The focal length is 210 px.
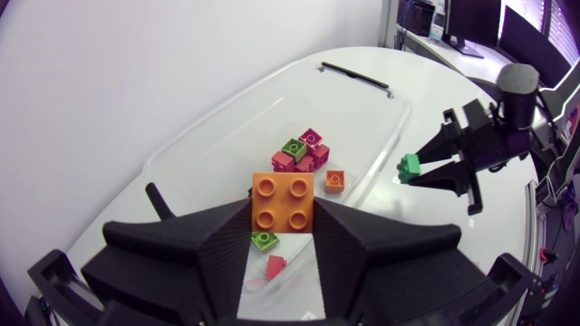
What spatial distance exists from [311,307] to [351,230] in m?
0.259

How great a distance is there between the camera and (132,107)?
0.347 metres

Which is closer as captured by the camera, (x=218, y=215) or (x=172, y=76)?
(x=218, y=215)

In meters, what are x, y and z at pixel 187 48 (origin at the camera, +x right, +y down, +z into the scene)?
(-0.212, -0.223, 0.388)

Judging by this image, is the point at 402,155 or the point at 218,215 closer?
the point at 218,215

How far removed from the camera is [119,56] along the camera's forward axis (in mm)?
273

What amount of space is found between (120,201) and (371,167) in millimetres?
503

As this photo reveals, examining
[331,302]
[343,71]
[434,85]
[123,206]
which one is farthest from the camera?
[434,85]

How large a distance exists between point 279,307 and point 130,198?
1.255 feet

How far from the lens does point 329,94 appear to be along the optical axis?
0.304 metres

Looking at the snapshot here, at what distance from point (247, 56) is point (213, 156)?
0.397m

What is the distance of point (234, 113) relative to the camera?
0.823ft

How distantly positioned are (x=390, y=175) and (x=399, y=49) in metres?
1.280

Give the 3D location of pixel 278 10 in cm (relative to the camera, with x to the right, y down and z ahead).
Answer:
(-0.9, -42.5, 53.3)

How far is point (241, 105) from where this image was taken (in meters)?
0.255

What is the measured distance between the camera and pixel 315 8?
0.654 metres

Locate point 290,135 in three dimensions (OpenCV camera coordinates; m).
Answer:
(0.016, -0.022, 0.357)

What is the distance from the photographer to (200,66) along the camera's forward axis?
0.441 m

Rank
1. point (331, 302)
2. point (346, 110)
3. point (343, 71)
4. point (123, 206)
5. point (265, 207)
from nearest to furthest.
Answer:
point (331, 302) < point (265, 207) < point (343, 71) < point (346, 110) < point (123, 206)

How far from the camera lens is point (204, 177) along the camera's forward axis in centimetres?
25.0

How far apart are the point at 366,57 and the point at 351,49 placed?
0.305 feet

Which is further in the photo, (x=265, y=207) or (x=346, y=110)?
(x=346, y=110)

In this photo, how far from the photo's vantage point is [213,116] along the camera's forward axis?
0.756 ft
